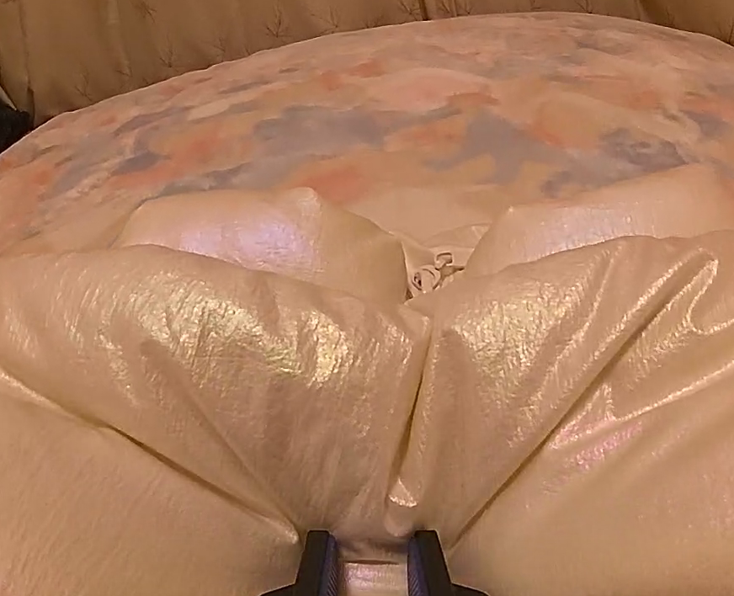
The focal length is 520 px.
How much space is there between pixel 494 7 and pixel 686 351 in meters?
1.329

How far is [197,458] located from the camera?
0.126 meters

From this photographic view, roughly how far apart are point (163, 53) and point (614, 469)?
1431mm

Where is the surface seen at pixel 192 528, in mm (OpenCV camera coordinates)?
(-44, 56, 115)

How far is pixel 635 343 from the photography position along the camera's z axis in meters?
0.126

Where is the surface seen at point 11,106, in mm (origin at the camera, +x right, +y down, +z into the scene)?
(-999, -623, 1184)

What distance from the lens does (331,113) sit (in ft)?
1.433

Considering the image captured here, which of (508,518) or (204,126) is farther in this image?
(204,126)

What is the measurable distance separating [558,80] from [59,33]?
132.6cm

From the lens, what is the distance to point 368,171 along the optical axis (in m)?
0.326

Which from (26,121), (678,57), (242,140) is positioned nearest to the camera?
(242,140)

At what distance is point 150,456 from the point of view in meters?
0.130

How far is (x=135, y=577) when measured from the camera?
0.101 metres

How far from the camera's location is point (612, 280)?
0.433 ft

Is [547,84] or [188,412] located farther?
[547,84]

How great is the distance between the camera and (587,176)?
30.4 cm

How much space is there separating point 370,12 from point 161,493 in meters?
1.323

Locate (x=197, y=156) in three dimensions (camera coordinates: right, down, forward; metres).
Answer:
(-0.133, -0.119, 0.396)

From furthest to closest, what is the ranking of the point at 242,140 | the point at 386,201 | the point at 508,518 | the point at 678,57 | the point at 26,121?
the point at 26,121 > the point at 678,57 > the point at 242,140 > the point at 386,201 > the point at 508,518

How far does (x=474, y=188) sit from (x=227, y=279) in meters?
0.193

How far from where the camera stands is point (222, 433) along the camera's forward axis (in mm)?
126

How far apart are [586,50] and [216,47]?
0.945m

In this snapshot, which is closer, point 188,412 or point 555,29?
point 188,412
